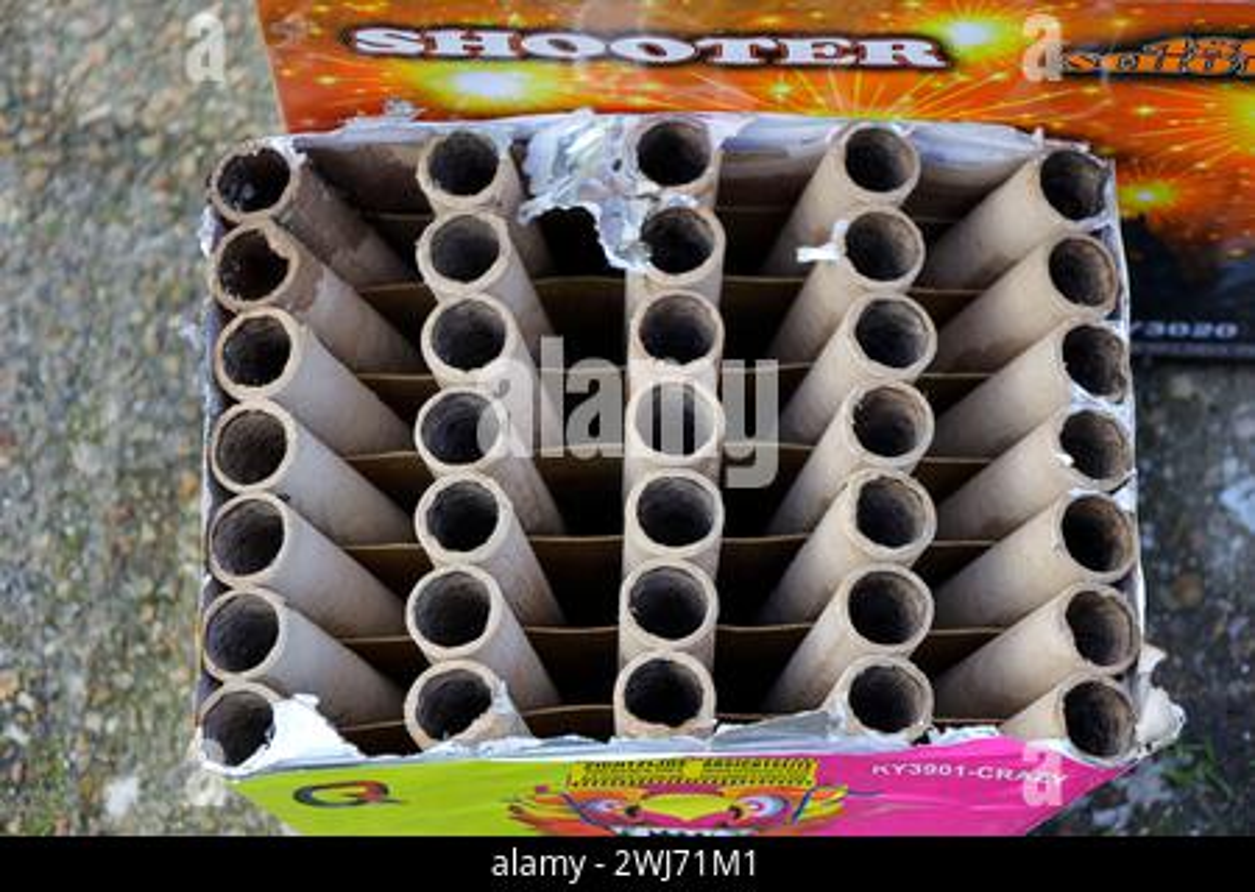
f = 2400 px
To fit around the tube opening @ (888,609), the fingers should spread 2.5 cm.
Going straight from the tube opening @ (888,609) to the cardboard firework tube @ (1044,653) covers 5.1 cm.
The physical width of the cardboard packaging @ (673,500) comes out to 30.1 cm.
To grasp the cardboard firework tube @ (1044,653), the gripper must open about 2.4 cm.
